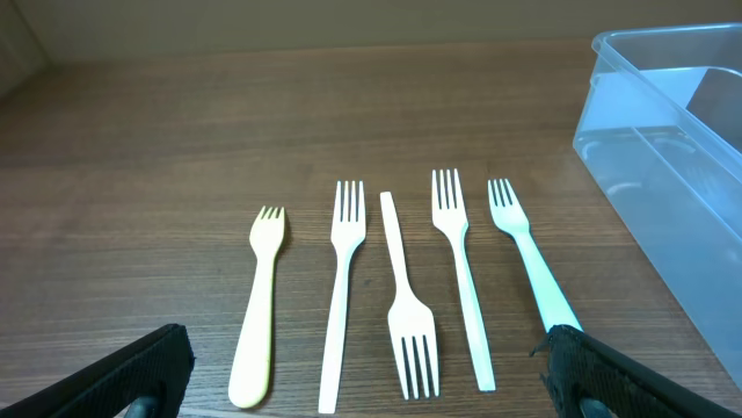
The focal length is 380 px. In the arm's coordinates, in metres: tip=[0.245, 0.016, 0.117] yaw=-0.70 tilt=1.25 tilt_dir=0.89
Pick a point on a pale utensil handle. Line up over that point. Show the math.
Pale utensil handle: pixel (558, 315)
Where the gripper would land: below the image
Error right in the image ≈ 0.109 m
Error up in the image ≈ 0.077 m
Image right, in the arm's axes = (cos(yaw), sin(yaw)) = (cos(-0.70), sin(-0.70)) = (0.765, -0.644)
Image up, in the arm's axes = (-sin(yaw), cos(yaw)) = (0.644, 0.765)
Move = error right × image right + error up × image up = 0.109 × (0.765, -0.644) + 0.077 × (0.644, 0.765) = (0.133, -0.011) m
Target = tip + move = (0.245, 0.016) + (0.133, -0.011) = (0.378, 0.005) m
Distance to move = √(0.133² + (-0.011)²) = 0.133 m
Lined up before the move (within 0.02 m)? 0.133 ≥ 0.02, so no
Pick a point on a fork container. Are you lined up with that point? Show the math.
Fork container: pixel (657, 137)
Where the gripper would land: below the image
Error right in the image ≈ 0.182 m
Error up in the image ≈ 0.161 m
Image right, in the arm's axes = (cos(yaw), sin(yaw)) = (cos(-0.70), sin(-0.70)) = (0.765, -0.644)
Image up, in the arm's axes = (-sin(yaw), cos(yaw)) = (0.644, 0.765)
Move = error right × image right + error up × image up = 0.182 × (0.765, -0.644) + 0.161 × (0.644, 0.765) = (0.243, 0.006) m
Target = tip + move = (0.245, 0.016) + (0.243, 0.006) = (0.488, 0.022) m
Distance to move = √(0.243² + 0.006²) = 0.243 m
Lined up (within 0.02 m)? 0.243 ≥ 0.02, so no
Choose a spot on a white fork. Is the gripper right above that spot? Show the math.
White fork: pixel (449, 210)
Where the gripper would land: below the image
Error right in the image ≈ 0.055 m
Error up in the image ≈ 0.173 m
Image right, in the arm's axes = (cos(yaw), sin(yaw)) = (cos(-0.70), sin(-0.70)) = (0.765, -0.644)
Image up, in the arm's axes = (-sin(yaw), cos(yaw)) = (0.644, 0.765)
Move = error right × image right + error up × image up = 0.055 × (0.765, -0.644) + 0.173 × (0.644, 0.765) = (0.153, 0.097) m
Target = tip + move = (0.245, 0.016) + (0.153, 0.097) = (0.398, 0.113) m
Distance to move = √(0.153² + 0.097²) = 0.181 m
Lined up (within 0.02 m)? 0.181 ≥ 0.02, so no
